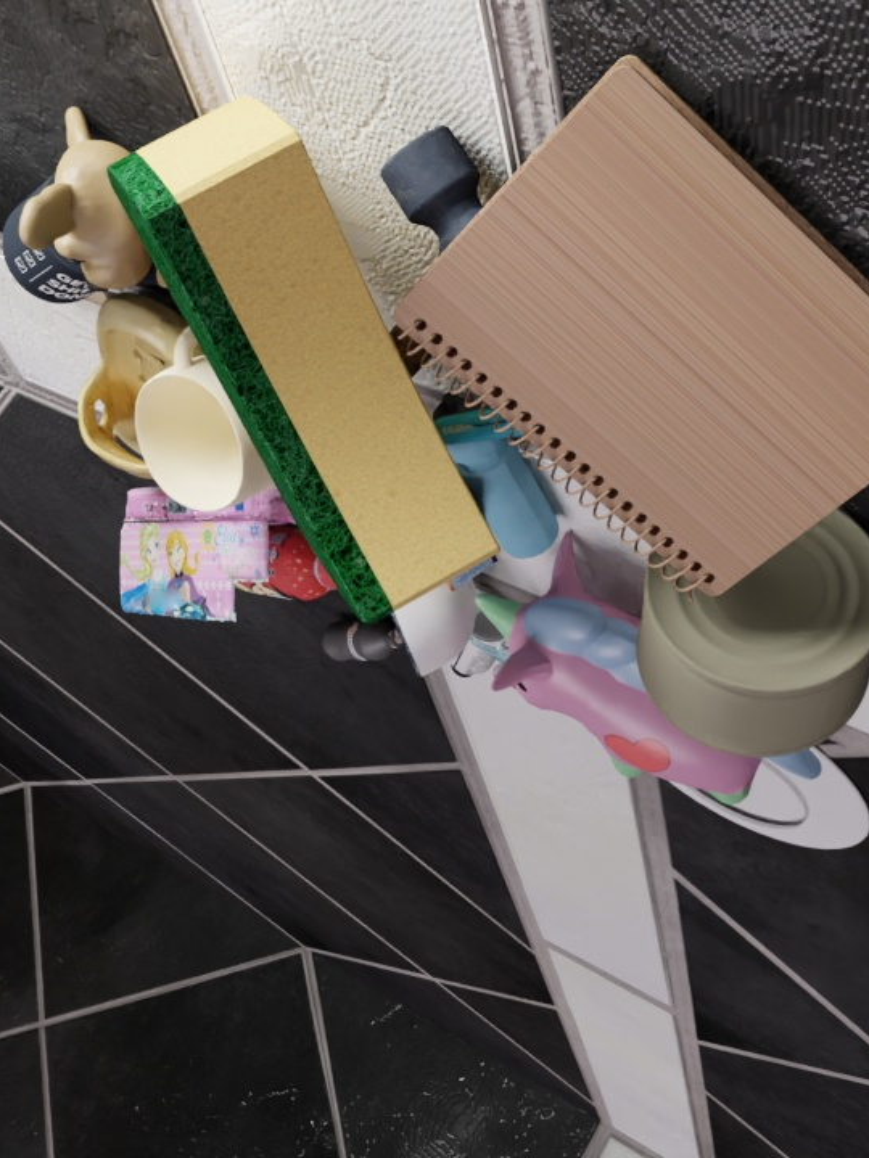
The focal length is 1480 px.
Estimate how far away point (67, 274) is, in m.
0.906
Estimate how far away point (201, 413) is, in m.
0.923
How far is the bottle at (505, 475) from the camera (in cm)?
91.1
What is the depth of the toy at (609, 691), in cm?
96.8
